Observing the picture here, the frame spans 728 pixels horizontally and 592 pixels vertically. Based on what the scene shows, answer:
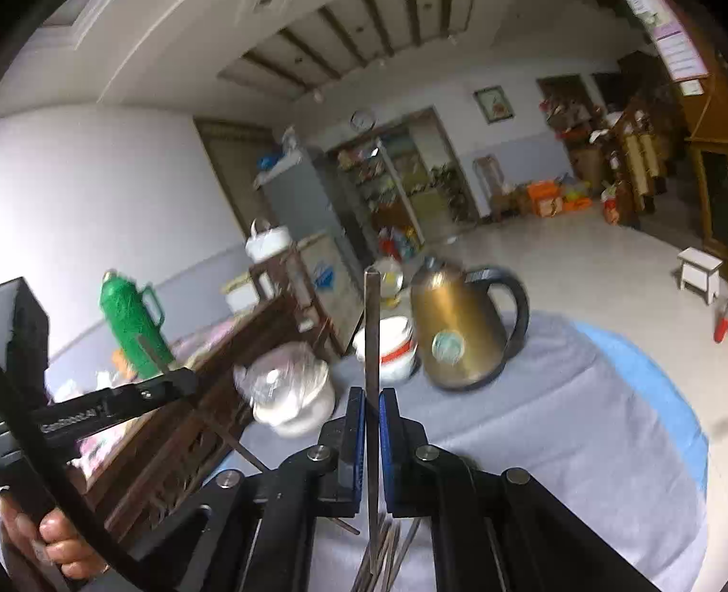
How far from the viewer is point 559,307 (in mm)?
1537

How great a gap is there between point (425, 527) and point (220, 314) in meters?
2.07

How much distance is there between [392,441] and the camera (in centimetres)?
8.4

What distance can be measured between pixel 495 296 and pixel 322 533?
2112 mm

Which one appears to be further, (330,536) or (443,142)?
(443,142)

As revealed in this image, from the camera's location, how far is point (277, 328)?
3.101 ft

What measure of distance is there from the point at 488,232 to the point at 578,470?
399.1cm

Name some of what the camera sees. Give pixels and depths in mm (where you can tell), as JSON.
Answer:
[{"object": "grey-blue cloth", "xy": [555, 435], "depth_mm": 302}, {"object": "longer chopstick", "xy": [372, 324]}]

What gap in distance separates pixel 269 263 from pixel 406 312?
4.206ft

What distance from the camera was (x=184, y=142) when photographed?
2013mm

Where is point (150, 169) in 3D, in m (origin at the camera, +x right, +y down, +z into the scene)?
(-1.597, -0.986, 1.627)

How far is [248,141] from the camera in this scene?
3033 millimetres

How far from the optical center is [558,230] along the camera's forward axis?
8.895 ft

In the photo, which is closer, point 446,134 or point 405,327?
point 405,327

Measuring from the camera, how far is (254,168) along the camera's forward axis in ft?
9.87

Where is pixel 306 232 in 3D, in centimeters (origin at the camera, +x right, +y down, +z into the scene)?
(-60.7, -66.8, 300.2)

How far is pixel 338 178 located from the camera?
136.41 inches

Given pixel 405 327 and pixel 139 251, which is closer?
pixel 405 327
